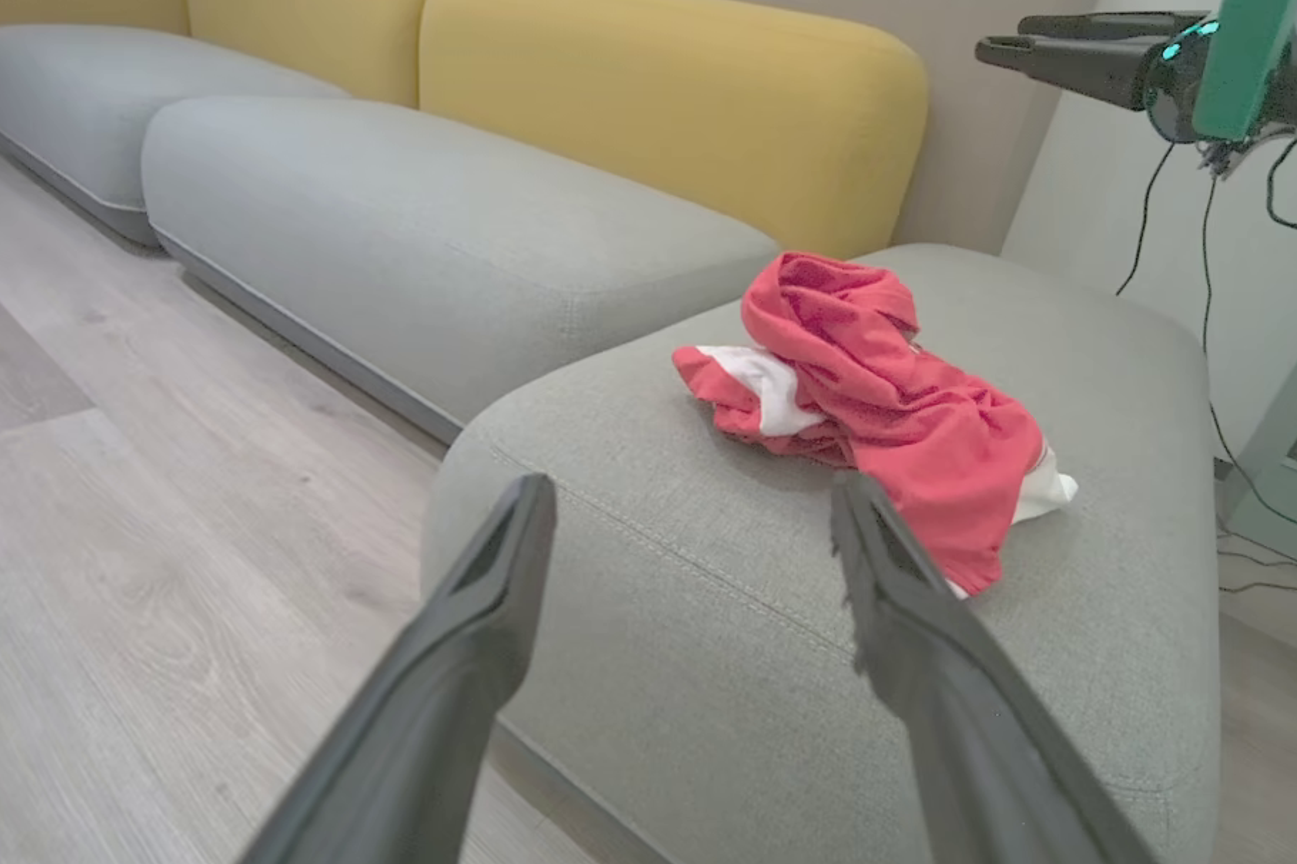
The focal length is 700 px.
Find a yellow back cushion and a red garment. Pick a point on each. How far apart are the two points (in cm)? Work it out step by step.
Yellow back cushion: pixel (739, 101), depth ≈ 120.9 cm
Red garment: pixel (910, 419), depth ≈ 43.4 cm
Gap in the image plane ≈ 54.5 cm
Depth gap = 120.9 - 43.4 = 77.5 cm
Total distance = √(gap in the image plane² + depth gap²) = √(54.5² + 77.5²) = 94.7 cm
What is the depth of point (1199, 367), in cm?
100.2
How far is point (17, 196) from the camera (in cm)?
160.8
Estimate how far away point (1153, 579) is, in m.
0.46
